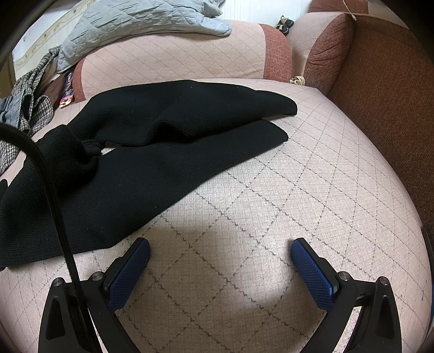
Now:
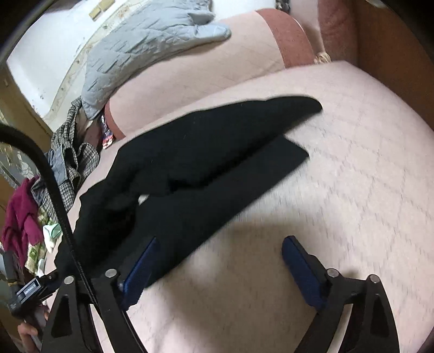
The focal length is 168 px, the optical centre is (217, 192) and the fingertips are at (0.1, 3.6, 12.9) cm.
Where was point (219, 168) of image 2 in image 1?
[210, 129]
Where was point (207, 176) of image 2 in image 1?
[199, 133]
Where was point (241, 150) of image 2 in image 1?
[232, 120]
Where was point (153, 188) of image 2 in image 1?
[129, 137]
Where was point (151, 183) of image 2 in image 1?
[127, 132]
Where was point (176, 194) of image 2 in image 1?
[156, 145]
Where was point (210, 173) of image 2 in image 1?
[202, 131]
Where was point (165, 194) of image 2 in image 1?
[143, 144]
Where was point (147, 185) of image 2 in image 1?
[121, 134]
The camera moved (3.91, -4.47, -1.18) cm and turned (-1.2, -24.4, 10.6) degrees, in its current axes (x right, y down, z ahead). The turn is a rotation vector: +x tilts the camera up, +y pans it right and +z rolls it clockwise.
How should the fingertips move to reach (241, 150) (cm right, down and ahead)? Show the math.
Match in image 1: (232, 120)
Lens distortion: too large to triangulate
Depth ≈ 15.7 cm
Right of the camera = (x − centre x) × depth / focal length = (241 − 217) × 15.7 / 168 = 2.2 cm
Down from the camera = (y − centre y) × depth / focal length = (150 − 192) × 15.7 / 168 = -3.9 cm
From the fingertips = (right, down, depth) − fingertips = (2.2, -3.9, 15.7) − (0.1, 3.6, 12.9) = (2.1, -7.5, 2.8) cm
Between the fingers? no
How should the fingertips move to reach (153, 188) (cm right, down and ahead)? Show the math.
Match in image 1: (129, 137)
Lens distortion: too large to triangulate
Depth ≈ 19.3 cm
Right of the camera ≈ -7.7 cm
Down from the camera ≈ -0.5 cm
From the fingertips = (right, down, depth) − fingertips = (-7.7, -0.5, 19.3) − (0.1, 3.6, 12.9) = (-7.8, -4.1, 6.4) cm
Between the fingers? no
